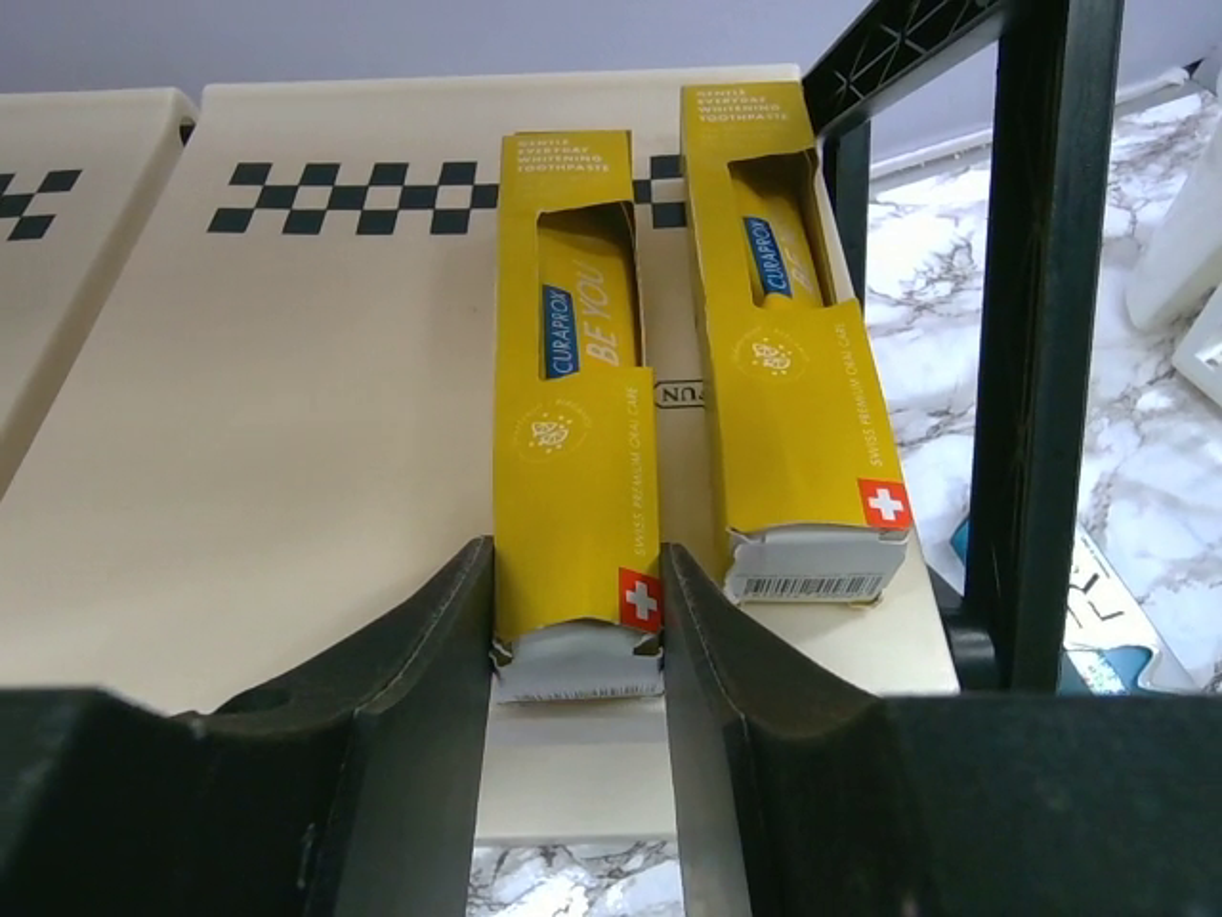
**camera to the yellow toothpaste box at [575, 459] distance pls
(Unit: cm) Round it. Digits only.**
15

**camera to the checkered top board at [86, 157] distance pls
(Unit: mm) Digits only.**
267

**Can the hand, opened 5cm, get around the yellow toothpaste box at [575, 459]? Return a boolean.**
True

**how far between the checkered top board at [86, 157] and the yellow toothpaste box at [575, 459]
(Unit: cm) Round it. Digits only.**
24

